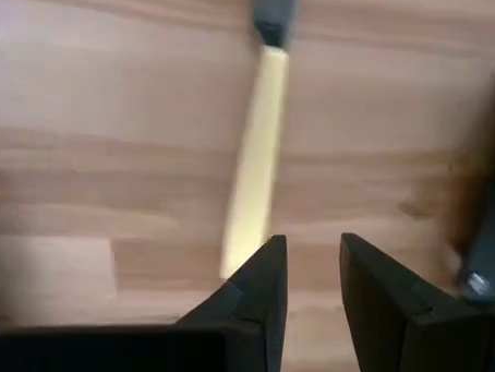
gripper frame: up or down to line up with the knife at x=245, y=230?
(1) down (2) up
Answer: 1
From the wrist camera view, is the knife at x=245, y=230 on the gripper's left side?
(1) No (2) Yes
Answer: 2
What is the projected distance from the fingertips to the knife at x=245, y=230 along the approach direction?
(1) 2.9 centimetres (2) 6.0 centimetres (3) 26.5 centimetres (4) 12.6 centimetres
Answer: 2
